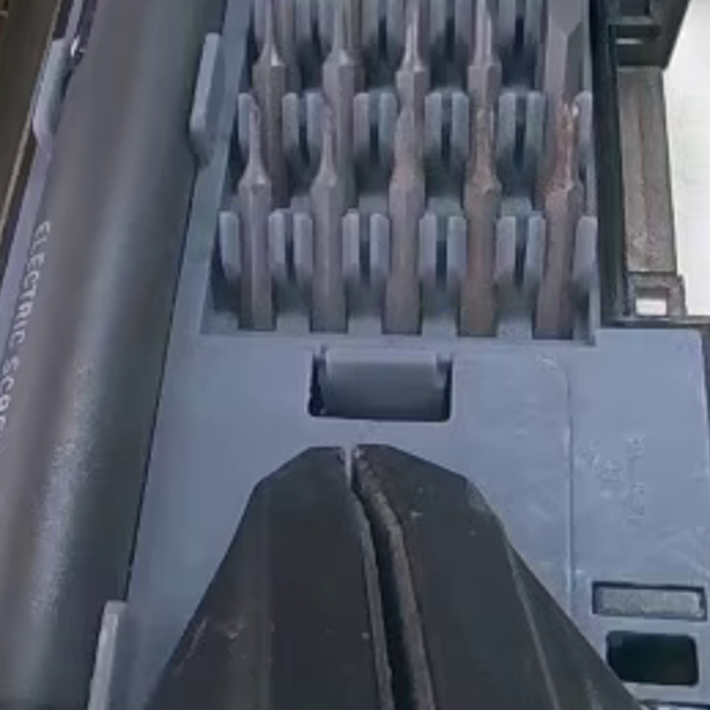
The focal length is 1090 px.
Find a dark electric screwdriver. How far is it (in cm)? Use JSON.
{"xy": [50, 505], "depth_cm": 9.4}
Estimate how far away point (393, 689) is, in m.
0.065
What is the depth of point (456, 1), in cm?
12.4
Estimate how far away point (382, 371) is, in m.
0.107
